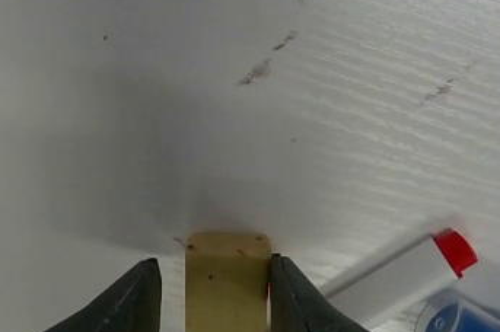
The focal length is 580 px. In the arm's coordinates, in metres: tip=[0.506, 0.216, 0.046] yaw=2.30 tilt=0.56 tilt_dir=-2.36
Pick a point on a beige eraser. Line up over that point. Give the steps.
Beige eraser: pixel (226, 262)
Spot straight below the gripper: (214, 268)
Offset right in the picture ≈ 0.003 m
Offset up in the picture ≈ 0.004 m
Picture right, in the arm's axes = (cos(yaw), sin(yaw)) = (cos(2.30), sin(2.30)) = (-0.666, 0.746)
Picture up, in the arm's axes = (-sin(yaw), cos(yaw)) = (-0.746, -0.666)
Move = offset right · picture right + offset up · picture up = 0.003 · (-0.666, 0.746) + 0.004 · (-0.746, -0.666) = (-0.005, 0.000) m
Target = tip + move = (0.506, 0.216) + (-0.005, 0.000) = (0.501, 0.216) m
Length of the move = √((-0.005)² + 0.000²) = 0.005 m
Lined up before moving (within 0.02 m)? 0.005 < 0.02, so yes
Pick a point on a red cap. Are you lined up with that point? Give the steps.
Red cap: pixel (454, 246)
Spot straight below the gripper: (214, 268)
Offset right in the picture ≈ 0.062 m
Offset up in the picture ≈ 0.005 m
Picture right, in the arm's axes = (cos(yaw), sin(yaw)) = (cos(2.30), sin(2.30)) = (-0.666, 0.746)
Picture up, in the arm's axes = (-sin(yaw), cos(yaw)) = (-0.746, -0.666)
Move = offset right · picture right + offset up · picture up = 0.062 · (-0.666, 0.746) + 0.005 · (-0.746, -0.666) = (-0.045, 0.043) m
Target = tip + move = (0.506, 0.216) + (-0.045, 0.043) = (0.461, 0.259) m
Length of the move = √((-0.045)² + 0.043²) = 0.062 m
Lined up (within 0.02 m)? 0.062 ≥ 0.02, so no
